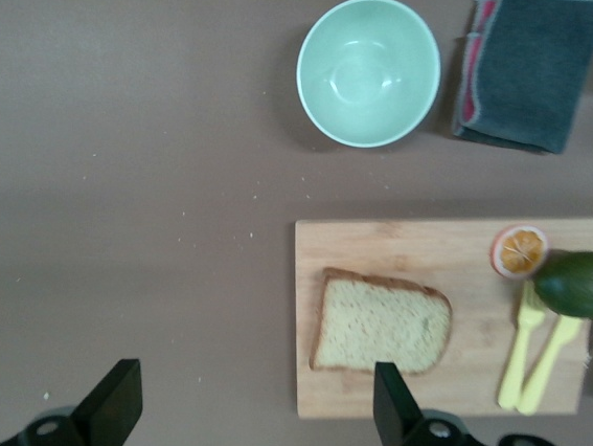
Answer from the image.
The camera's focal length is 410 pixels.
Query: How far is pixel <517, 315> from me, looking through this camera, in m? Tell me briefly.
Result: Relative to the camera, pixel <517, 315> sits at a depth of 0.441 metres.
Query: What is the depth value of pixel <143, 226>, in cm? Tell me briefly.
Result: From the lens, pixel <143, 226> is about 42.6 centimetres away.
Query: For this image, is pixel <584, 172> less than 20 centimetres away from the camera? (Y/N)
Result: N
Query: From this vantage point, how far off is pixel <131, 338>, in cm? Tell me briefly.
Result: In this image, the depth of pixel <131, 338> is roughly 46.0 centimetres.
